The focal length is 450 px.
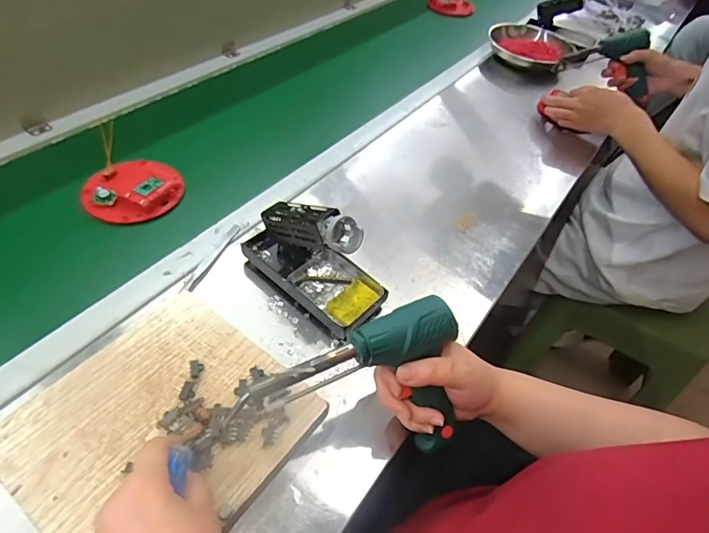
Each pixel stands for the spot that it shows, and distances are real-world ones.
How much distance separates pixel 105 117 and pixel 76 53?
86.9 cm

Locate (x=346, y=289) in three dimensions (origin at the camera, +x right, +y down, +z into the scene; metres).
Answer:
(-0.008, 0.026, 0.501)

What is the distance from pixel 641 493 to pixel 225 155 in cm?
81.6

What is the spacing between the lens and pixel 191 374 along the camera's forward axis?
0.41 m

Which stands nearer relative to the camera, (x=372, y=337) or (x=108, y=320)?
(x=372, y=337)

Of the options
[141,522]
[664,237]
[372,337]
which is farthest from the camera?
[664,237]

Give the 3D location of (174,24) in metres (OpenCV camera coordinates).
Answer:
(-0.511, -0.687, 1.265)

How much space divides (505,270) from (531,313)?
0.53 m

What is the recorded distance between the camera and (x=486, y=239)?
0.61m

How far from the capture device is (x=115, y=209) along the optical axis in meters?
0.56

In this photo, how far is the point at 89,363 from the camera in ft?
1.35

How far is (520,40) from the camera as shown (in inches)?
39.66

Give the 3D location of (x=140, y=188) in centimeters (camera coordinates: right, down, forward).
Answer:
(-27.2, -9.9, 56.8)

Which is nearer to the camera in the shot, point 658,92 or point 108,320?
point 108,320

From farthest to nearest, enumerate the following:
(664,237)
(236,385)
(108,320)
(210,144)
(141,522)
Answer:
(210,144)
(664,237)
(108,320)
(236,385)
(141,522)

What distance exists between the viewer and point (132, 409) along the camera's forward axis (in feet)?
1.28

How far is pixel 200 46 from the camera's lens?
1327 millimetres

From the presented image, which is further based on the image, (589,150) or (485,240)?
(589,150)

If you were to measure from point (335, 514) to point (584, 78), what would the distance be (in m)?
0.92

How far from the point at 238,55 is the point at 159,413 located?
72.4cm

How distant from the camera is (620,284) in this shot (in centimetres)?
83.1

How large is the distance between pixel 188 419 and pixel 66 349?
0.517 feet

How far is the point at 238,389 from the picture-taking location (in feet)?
1.34
